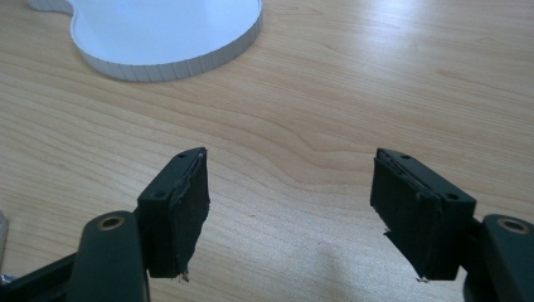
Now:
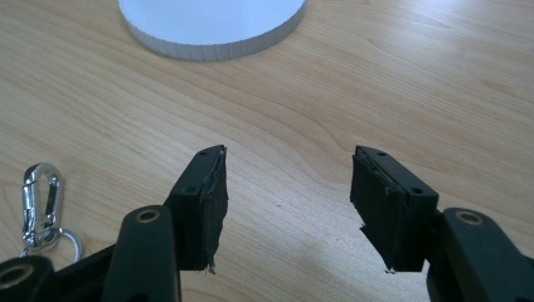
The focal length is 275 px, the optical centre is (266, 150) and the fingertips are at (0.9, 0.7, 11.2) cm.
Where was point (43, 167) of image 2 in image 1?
out of view
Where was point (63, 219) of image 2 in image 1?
[5, 265]
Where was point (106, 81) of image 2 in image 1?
[59, 111]
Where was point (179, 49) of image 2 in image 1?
[136, 71]
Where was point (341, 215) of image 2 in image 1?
[321, 217]
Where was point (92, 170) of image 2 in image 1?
[42, 205]
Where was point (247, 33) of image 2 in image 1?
[204, 49]
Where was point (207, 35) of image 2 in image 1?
[163, 55]
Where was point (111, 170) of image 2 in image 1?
[64, 202]
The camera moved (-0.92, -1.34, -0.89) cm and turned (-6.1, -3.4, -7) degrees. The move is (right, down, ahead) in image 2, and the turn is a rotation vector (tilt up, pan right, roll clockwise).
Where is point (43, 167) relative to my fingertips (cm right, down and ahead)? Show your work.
Same point in image 1: out of view, so can't triangulate
Depth ~ 15.1 cm
Right of the camera ~ -12.4 cm
Down from the camera ~ 1.0 cm
Offset = (right, down, depth) - fingertips = (-12.4, 1.0, 15.1) - (0.9, 0.7, 11.2) = (-13.3, 0.3, 3.9) cm
Is that point where the fingertips would close? no
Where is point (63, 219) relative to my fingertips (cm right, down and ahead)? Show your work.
Same point in image 1: (5, 265)
Lens distortion: small
Corrected for the turn = (5, 265) rotated by (6.1, 3.4, 7) degrees = (32, 199)
Disparity in x = 32 - 63 = -31 px
Pixels from centre = 32 - 266 = -234 px
Depth = (focal length * move right - pixels from centre * move ahead) / disparity = (275 * (-0.92) - (-234) * (-0.89)) / (-31) = (-253 - 208.26) / (-31) = -461.26 / (-31) = 14.9 cm
Right of the camera = (x - centre x) * depth / focal length = (63 - 266) * 14.9 / 275 = -11.0 cm
Down from the camera = (y - centre y) * depth / focal length = (219 - 150) * 14.9 / 275 = 3.7 cm
Offset = (right, down, depth) - fingertips = (-11.0, 3.7, 14.9) - (0.9, 0.7, 11.2) = (-11.9, 3.0, 3.7) cm
Is that point where the fingertips would close? no
